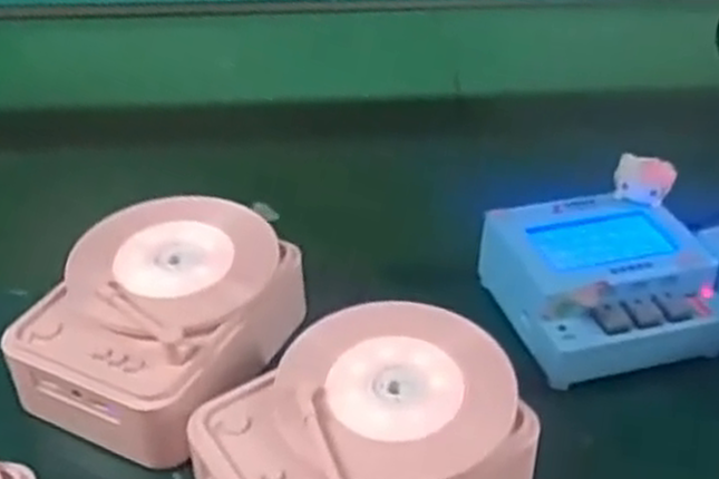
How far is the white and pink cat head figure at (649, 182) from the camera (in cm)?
48.7
